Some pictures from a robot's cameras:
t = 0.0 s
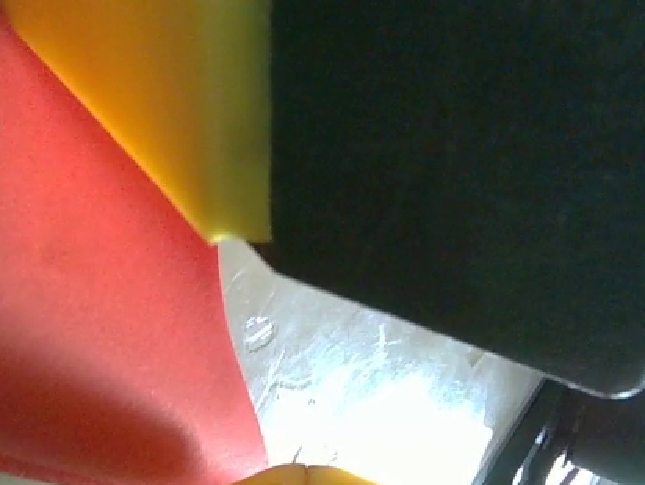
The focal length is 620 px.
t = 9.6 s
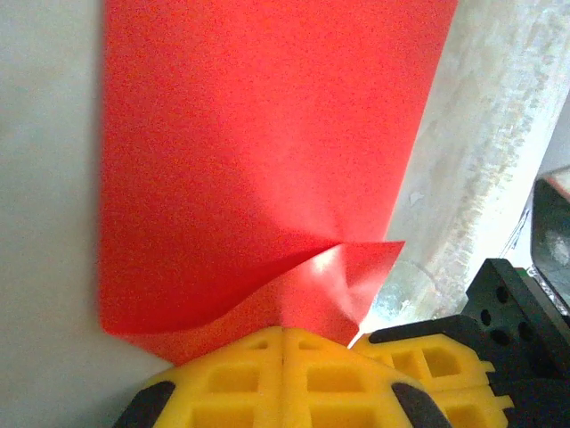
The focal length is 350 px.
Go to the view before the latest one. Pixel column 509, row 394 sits twenty-seven centimetres from the camera.
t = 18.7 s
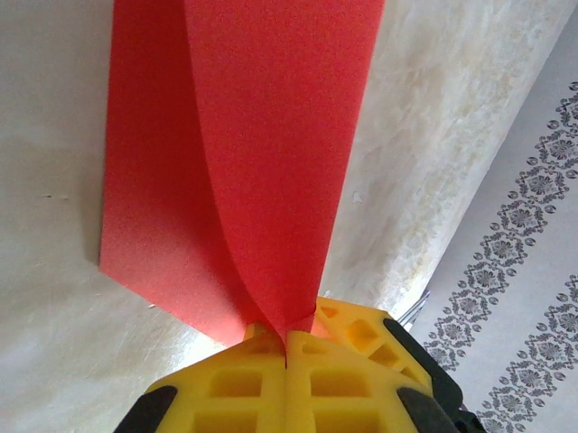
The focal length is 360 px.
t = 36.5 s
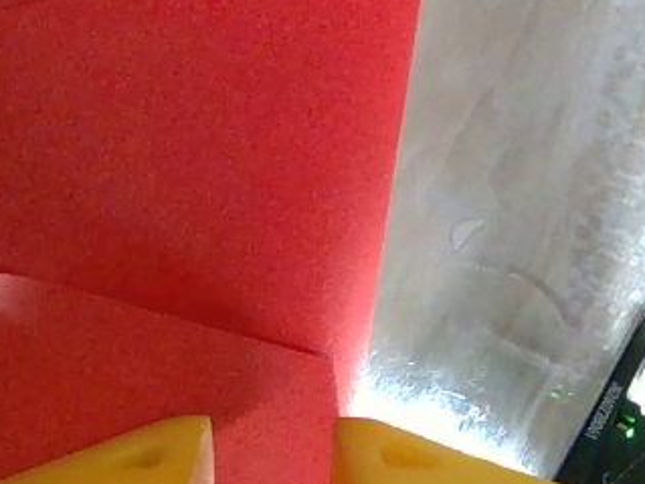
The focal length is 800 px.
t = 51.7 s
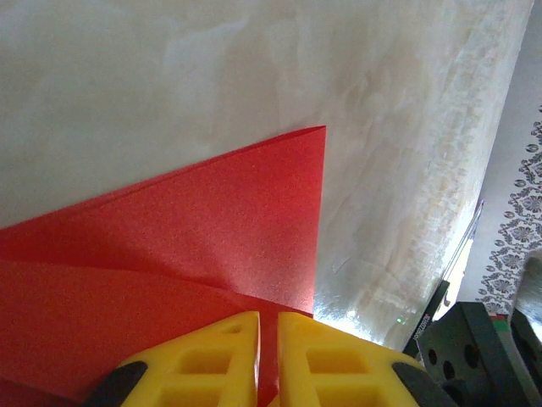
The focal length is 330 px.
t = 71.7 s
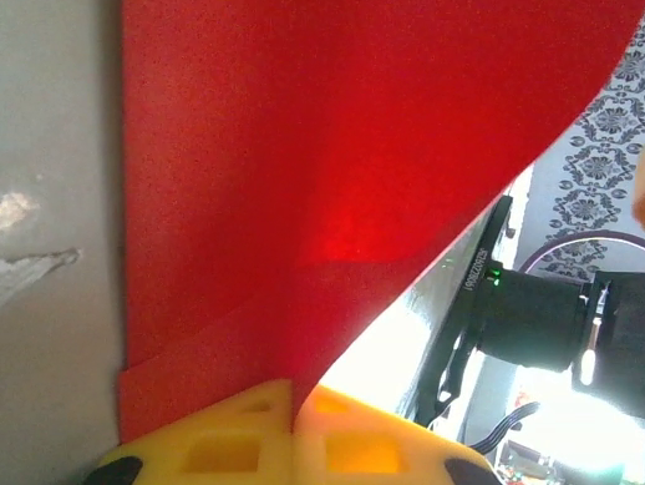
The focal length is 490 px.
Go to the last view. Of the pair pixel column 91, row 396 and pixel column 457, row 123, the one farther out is pixel column 457, row 123.
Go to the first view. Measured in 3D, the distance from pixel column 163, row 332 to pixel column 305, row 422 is five centimetres.
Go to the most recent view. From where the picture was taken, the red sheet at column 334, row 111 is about eight centimetres away.
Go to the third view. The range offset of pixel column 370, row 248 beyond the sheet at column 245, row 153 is seventeen centimetres.
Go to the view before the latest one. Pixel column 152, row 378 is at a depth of six centimetres.
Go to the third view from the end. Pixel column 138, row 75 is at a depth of seven centimetres.
